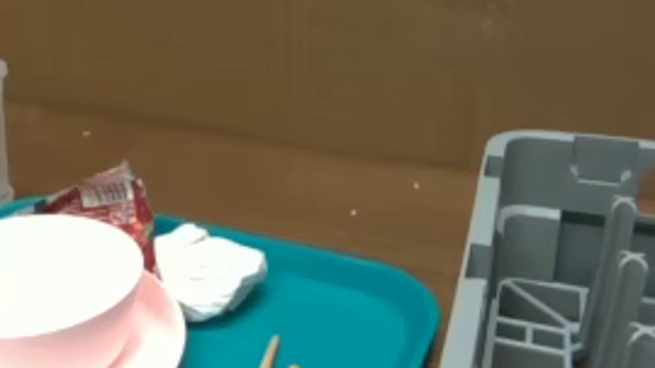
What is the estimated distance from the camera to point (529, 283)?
18.15 inches

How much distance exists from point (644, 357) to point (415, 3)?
1.203 feet

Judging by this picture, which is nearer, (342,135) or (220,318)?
(220,318)

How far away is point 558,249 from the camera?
45.4 cm

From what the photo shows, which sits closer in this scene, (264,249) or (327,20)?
(264,249)

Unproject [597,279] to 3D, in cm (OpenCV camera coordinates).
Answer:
(12.5, 4.5, 40.8)

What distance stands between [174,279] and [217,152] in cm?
25.2

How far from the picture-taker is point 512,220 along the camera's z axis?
1.468ft

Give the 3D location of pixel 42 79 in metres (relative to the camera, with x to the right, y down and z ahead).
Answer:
(-0.285, -0.106, 0.758)

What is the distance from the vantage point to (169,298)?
1.345ft

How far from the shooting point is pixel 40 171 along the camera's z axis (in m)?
0.62

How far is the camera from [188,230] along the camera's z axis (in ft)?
1.52

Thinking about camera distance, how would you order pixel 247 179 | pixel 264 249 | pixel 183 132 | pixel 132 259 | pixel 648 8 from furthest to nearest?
1. pixel 183 132
2. pixel 247 179
3. pixel 648 8
4. pixel 264 249
5. pixel 132 259

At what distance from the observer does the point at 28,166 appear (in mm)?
626

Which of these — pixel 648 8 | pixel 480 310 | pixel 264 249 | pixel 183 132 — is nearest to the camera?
pixel 480 310

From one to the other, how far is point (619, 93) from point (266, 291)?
0.932 ft

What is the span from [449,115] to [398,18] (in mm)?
83

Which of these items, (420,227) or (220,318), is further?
(420,227)

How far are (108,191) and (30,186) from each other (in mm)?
163

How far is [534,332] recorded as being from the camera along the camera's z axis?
424mm

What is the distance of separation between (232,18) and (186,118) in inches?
4.23

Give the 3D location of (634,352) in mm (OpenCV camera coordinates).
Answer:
(101, 57, 293)

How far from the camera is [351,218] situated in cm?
56.5
